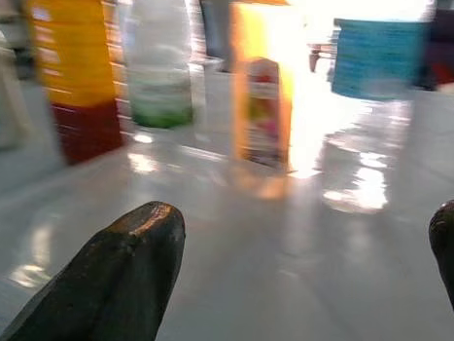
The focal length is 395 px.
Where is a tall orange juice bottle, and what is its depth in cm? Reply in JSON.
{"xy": [77, 56], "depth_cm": 34.2}
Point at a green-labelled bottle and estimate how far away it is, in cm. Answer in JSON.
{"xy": [158, 61], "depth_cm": 31.8}
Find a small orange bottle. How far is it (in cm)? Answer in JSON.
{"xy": [264, 81], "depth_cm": 30.0}
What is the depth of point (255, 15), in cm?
28.2
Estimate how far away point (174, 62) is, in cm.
32.1
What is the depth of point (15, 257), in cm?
23.9
